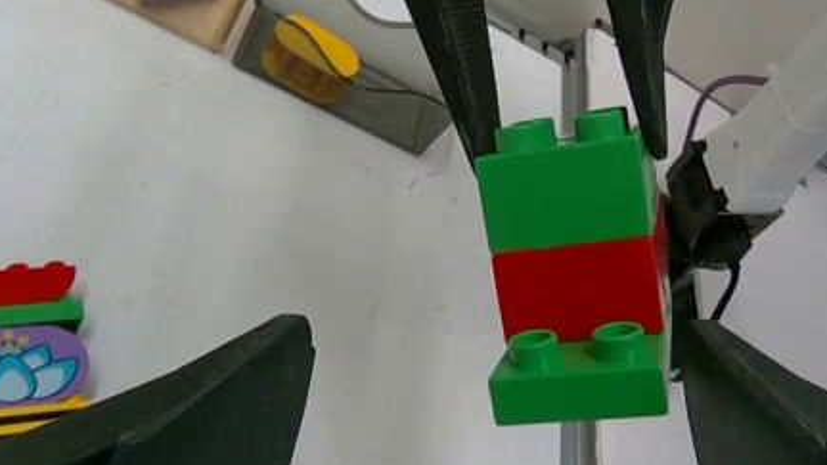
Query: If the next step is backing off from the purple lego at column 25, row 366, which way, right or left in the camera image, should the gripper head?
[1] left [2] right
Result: 2
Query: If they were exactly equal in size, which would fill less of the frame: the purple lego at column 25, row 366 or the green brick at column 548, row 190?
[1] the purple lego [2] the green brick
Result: 1
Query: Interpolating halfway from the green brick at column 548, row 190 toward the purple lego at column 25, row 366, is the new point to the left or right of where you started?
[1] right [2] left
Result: 2
